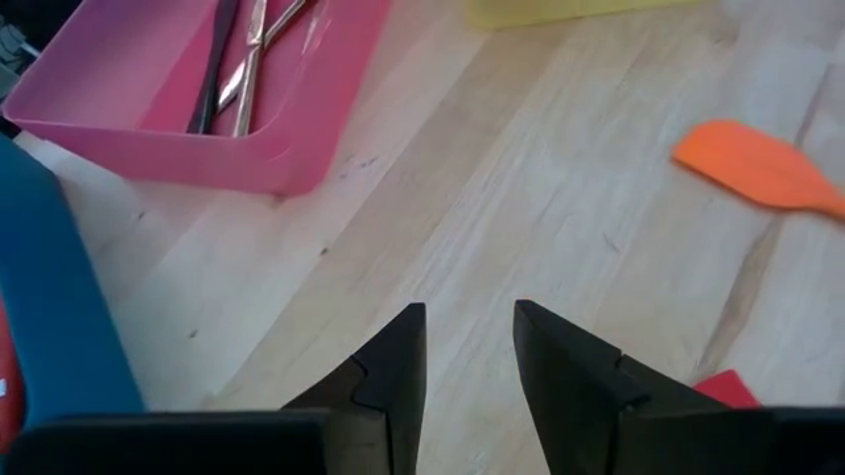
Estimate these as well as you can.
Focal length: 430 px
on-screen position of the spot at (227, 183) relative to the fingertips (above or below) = Above
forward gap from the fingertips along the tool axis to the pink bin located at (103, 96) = 0.218 m
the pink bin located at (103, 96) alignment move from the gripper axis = 0.238 m left, 0.050 m up
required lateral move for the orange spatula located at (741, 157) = Right
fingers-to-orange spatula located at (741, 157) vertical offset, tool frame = 0.022 m up
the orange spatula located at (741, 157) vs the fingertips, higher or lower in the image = Higher
